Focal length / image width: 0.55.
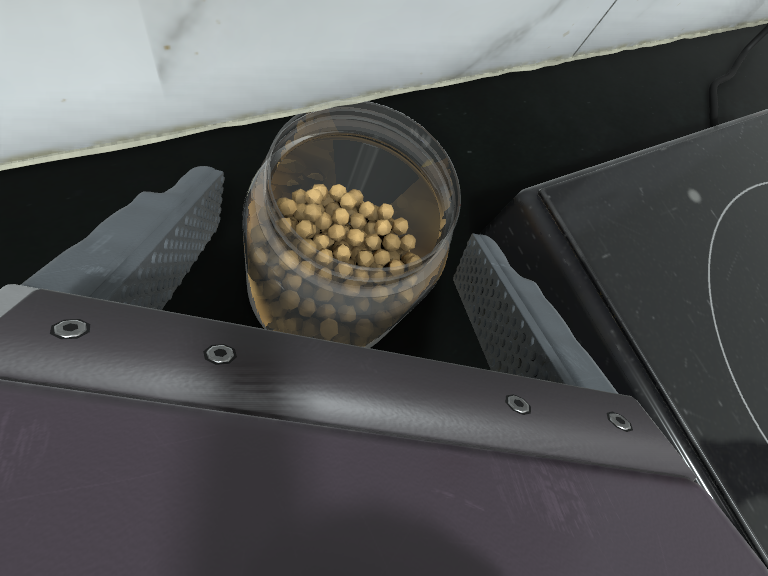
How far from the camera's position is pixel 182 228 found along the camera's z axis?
0.418 ft

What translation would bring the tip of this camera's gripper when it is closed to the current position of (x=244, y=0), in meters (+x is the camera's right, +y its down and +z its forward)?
(-0.045, -0.100, 0.006)

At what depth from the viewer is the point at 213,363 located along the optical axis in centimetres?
6.4

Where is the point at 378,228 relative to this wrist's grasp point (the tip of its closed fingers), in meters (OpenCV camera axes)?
(0.012, -0.004, 0.023)

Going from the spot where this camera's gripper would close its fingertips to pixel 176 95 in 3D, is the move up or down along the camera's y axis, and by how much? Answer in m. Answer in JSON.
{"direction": "up", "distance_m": 0.072}

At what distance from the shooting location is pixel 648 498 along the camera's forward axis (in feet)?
0.212

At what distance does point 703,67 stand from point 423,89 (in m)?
0.295

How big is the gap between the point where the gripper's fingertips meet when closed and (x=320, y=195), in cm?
2.8

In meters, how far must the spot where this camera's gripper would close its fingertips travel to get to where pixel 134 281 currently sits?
0.097

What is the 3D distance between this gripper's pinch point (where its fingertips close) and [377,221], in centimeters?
2.8

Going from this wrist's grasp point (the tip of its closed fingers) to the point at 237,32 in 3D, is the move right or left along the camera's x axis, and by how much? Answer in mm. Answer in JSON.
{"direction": "left", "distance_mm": 53}

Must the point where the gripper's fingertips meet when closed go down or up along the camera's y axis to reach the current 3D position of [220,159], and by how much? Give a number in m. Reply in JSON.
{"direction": "up", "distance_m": 0.047}

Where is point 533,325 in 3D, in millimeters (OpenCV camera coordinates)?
(44, 11, 129)

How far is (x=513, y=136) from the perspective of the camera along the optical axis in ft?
1.014

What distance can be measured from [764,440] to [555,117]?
241 mm

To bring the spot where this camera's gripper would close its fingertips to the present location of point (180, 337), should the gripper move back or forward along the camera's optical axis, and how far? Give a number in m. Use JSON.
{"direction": "back", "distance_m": 0.116}

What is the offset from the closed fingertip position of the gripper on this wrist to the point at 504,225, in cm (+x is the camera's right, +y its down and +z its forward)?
(7.9, -0.9, 4.8)

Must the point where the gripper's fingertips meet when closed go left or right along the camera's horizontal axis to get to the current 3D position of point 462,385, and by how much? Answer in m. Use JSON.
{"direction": "right", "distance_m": 0.029}

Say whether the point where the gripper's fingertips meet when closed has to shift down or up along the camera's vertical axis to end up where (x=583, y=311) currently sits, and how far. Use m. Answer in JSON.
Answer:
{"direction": "down", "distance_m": 0.035}

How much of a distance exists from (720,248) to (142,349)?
26.8cm
